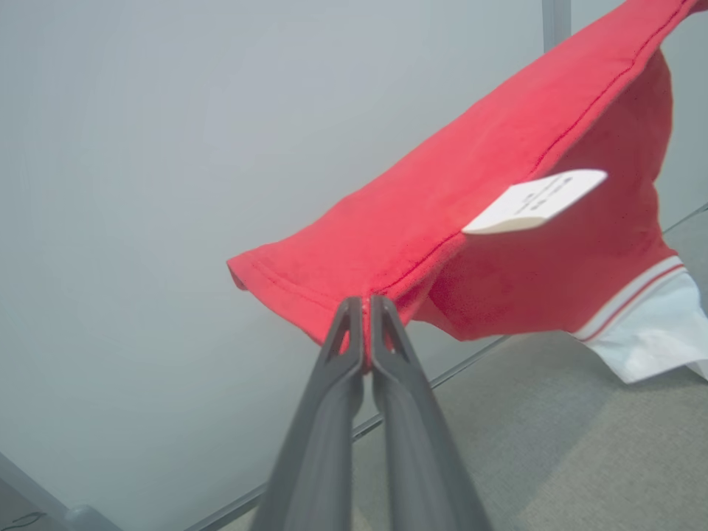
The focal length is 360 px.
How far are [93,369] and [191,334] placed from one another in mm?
110

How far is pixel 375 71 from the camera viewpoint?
441mm

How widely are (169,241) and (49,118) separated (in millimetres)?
154

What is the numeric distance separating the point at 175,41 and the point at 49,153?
0.514ft

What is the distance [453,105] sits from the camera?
0.510 metres

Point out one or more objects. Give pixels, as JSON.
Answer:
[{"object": "garment", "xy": [476, 176]}]

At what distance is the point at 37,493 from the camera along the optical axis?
1.482 ft

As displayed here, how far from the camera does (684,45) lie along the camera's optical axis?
2.212 ft

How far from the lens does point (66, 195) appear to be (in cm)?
35.1

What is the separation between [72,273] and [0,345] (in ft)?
0.348

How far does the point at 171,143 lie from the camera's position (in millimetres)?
374

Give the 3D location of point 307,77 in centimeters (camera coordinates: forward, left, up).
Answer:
(40.8, 5.4, 21.6)

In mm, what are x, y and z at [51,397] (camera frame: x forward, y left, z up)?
(417, 346, -151)

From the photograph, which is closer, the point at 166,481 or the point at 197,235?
the point at 197,235

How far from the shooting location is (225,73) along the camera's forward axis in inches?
14.60

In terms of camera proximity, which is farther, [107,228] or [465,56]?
[465,56]

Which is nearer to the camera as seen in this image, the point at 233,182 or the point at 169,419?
the point at 233,182

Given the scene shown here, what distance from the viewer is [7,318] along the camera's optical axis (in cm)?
36.7
